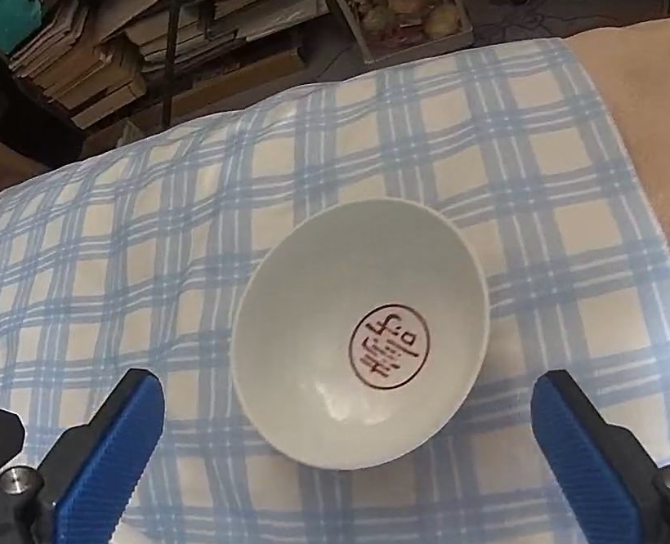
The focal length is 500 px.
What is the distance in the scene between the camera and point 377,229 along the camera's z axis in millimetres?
226

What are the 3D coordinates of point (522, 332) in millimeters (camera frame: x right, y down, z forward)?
(84, 28, 214)

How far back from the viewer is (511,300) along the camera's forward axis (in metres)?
0.222

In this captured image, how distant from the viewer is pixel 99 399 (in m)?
0.304

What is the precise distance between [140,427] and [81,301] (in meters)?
0.290

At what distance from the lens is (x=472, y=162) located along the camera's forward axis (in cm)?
26.3

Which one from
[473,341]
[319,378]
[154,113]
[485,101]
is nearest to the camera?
[473,341]

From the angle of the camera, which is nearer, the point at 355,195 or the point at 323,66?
the point at 355,195

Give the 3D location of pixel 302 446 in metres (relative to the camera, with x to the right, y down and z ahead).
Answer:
(-0.013, 0.071, 0.197)

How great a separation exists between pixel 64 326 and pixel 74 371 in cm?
3.9

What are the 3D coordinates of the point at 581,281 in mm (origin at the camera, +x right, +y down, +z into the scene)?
(112, 6, 212)

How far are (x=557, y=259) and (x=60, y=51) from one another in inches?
40.33

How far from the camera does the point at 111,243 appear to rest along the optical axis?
363 mm

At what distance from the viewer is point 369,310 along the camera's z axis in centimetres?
24.6

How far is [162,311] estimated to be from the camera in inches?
12.25

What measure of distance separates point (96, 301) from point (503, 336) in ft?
0.929

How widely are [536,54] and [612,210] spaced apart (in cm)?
12.9

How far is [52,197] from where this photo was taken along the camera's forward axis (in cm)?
42.3

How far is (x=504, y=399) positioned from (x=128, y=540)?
0.628 ft

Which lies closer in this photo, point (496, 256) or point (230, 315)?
point (496, 256)

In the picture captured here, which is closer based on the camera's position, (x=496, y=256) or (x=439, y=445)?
(x=439, y=445)

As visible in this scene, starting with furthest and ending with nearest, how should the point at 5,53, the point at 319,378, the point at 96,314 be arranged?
1. the point at 5,53
2. the point at 96,314
3. the point at 319,378

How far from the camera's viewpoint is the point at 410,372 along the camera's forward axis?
0.226 meters
